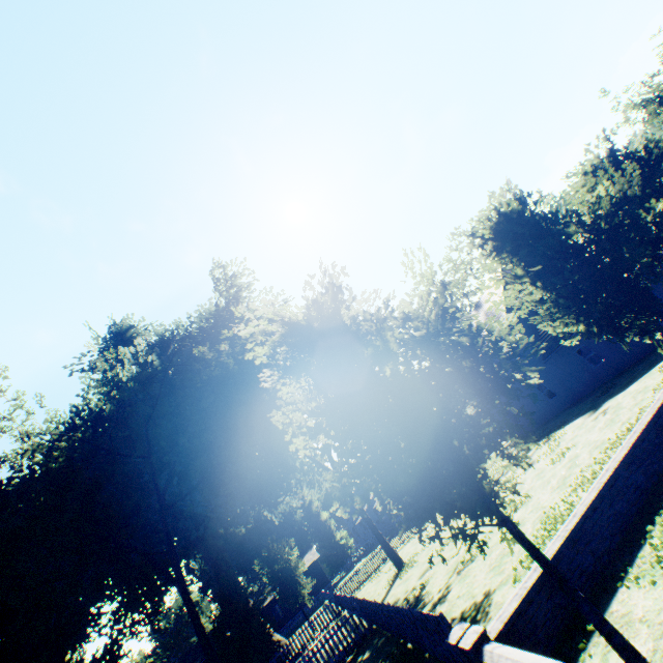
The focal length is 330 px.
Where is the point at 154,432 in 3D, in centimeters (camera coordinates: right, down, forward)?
(-933, 534, 1752)

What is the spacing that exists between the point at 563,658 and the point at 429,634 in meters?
3.60

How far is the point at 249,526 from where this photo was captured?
191 feet

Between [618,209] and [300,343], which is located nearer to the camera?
[300,343]

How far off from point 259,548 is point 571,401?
179 feet

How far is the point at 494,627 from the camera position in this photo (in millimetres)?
5773

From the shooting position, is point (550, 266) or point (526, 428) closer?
point (550, 266)

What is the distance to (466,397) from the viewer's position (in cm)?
526

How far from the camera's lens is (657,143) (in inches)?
464

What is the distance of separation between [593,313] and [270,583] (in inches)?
1285

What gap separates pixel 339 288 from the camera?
6.74 m

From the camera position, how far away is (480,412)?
17.2ft

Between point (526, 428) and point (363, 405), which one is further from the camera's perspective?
point (526, 428)

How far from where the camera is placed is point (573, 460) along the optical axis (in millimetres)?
13352

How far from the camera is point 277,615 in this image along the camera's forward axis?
51.4 m

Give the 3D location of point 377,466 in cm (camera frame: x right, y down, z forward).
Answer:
(79, 231, 567)

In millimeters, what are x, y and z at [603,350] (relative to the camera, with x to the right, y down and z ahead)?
(17252, 1216, 21031)

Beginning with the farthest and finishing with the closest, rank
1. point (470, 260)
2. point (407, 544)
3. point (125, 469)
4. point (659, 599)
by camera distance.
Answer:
1. point (470, 260)
2. point (407, 544)
3. point (125, 469)
4. point (659, 599)

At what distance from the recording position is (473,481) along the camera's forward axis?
5.12 meters

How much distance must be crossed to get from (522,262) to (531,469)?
12.8m

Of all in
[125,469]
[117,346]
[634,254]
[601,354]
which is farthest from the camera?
[117,346]

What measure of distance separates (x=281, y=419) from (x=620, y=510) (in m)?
7.44

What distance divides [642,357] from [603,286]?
16.3 m
